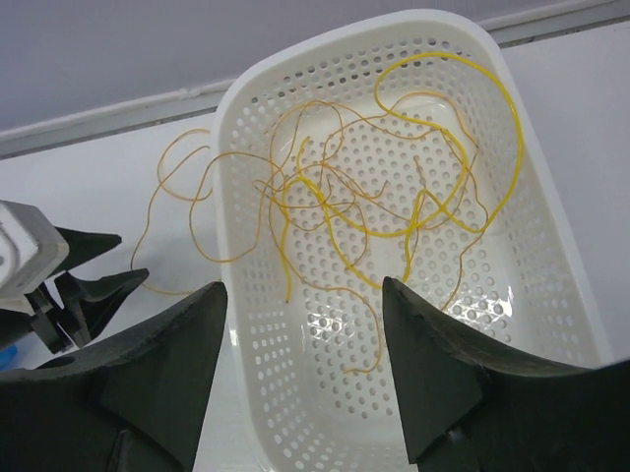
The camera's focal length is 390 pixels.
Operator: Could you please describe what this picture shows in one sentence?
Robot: A white perforated plastic basket holding tangled yellow and orange cords sits on a white surface, with a black-and-white gripper at the left holding a thin orange cord and dark gripper fingers at the bottom edge.
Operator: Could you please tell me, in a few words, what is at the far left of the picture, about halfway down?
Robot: A black-and-white robot gripper
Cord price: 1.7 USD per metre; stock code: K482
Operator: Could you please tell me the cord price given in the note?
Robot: 1.7 USD per metre
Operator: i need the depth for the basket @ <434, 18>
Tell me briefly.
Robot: Approximately 30.0 cm.
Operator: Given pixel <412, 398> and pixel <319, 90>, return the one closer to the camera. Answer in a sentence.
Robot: Pixel <412, 398> is in front.
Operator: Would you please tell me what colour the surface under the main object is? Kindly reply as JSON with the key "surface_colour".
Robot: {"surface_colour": "white"}
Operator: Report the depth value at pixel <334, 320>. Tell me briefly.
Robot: Close to 35.2 cm.
